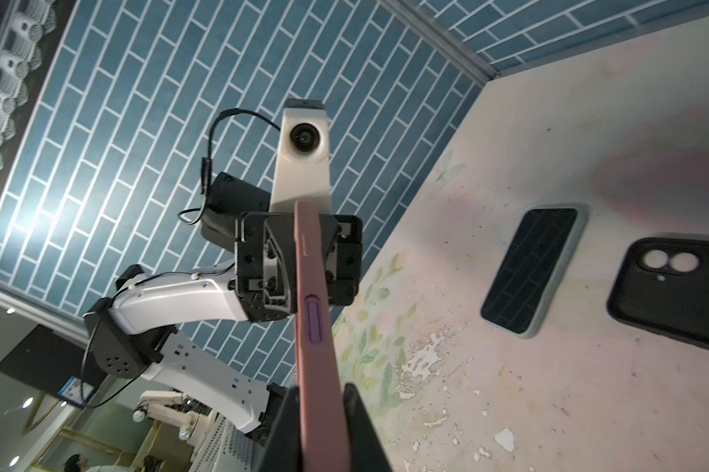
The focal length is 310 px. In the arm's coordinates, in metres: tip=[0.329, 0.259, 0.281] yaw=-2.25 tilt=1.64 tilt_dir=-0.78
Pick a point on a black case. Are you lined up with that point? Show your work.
Black case: pixel (654, 305)
Spot straight below the gripper: below the picture
Gap right in the picture ~ 0.107 m
Gap up in the picture ~ 0.138 m
Picture right, in the arm's axes = (cos(yaw), sin(yaw)) = (cos(-2.25), sin(-2.25)) = (-0.628, -0.778)
Picture up, in the arm's axes = (-sin(yaw), cos(yaw)) = (0.778, -0.628)
Move = gap right * picture right + gap up * picture up = 0.107 * (-0.628, -0.778) + 0.138 * (0.778, -0.628) = (0.040, -0.170) m
Goal = tip + move = (0.329, 0.259) + (0.040, -0.170) = (0.369, 0.089) m
Distance to move = sqrt(0.040**2 + (-0.170)**2) = 0.175 m
Lined up (within 0.02 m)? 0.175 >= 0.02, so no
